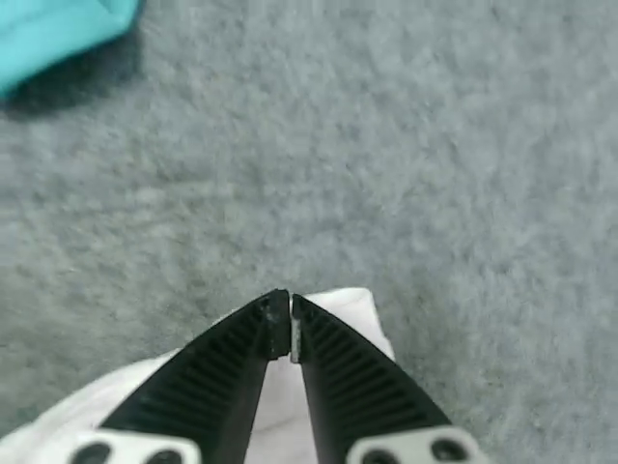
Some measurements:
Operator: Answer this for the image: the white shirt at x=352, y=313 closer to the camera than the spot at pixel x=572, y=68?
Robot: yes
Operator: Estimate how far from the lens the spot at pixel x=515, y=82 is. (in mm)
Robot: roughly 175 mm
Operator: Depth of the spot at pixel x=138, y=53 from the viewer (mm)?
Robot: roughly 137 mm
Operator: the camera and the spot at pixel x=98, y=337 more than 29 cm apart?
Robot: no
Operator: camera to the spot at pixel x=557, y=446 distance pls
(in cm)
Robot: roughly 18.5 cm
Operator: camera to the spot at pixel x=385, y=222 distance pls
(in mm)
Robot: roughly 161 mm
